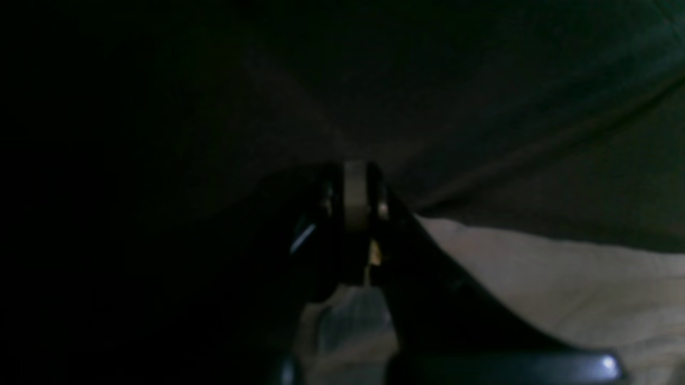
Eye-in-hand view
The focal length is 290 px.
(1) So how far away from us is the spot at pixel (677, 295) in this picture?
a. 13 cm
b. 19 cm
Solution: b
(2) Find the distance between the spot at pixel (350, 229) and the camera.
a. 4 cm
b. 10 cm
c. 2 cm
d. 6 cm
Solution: b
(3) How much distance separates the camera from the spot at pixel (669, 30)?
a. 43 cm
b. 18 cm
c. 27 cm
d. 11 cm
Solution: b
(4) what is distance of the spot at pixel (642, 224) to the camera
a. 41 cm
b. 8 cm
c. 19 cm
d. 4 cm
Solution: c
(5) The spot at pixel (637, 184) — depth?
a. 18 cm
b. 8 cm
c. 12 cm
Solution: a
